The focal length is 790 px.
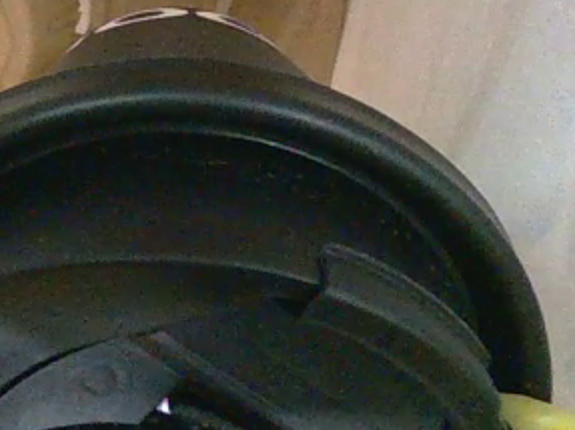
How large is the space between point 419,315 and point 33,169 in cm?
4.0

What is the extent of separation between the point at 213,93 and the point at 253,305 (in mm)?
22

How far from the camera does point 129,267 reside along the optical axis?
0.214 ft

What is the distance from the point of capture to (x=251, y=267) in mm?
66

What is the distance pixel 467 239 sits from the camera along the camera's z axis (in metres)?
0.087

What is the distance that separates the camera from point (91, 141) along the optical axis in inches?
3.08

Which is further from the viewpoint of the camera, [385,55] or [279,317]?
[385,55]

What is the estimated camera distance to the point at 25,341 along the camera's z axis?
2.63 inches

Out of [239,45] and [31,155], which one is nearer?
[31,155]

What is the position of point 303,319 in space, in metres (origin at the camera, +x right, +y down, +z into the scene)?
(0.001, 0.009, 0.069)

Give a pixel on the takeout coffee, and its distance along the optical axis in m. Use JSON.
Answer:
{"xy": [171, 347], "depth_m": 0.069}

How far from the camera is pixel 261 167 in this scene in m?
0.079

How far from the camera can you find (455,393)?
7.4 centimetres

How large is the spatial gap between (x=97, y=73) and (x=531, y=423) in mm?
58

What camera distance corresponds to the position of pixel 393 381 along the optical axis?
73mm

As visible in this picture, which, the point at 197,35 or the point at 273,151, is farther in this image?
the point at 197,35

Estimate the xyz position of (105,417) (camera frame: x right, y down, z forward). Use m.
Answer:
(-0.016, 0.018, 0.071)
